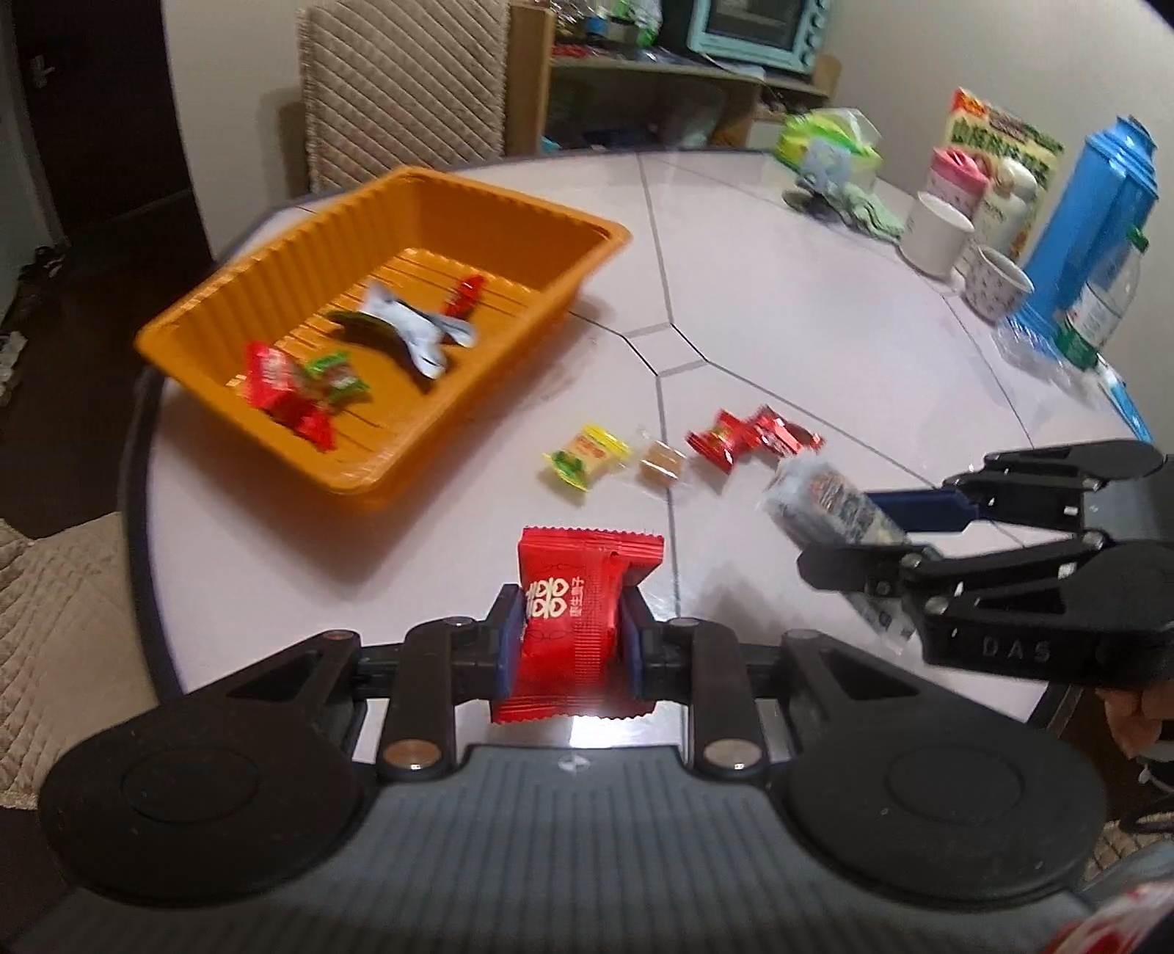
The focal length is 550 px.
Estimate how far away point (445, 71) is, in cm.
90.4
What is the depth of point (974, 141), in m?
0.543
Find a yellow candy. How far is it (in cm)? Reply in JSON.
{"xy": [588, 457], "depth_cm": 30.1}
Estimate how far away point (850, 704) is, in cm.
6.6
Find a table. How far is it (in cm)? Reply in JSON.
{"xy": [793, 309], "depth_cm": 45.0}
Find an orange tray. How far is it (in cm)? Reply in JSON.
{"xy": [470, 382], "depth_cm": 25.2}
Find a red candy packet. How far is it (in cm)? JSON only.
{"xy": [580, 624], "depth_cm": 14.3}
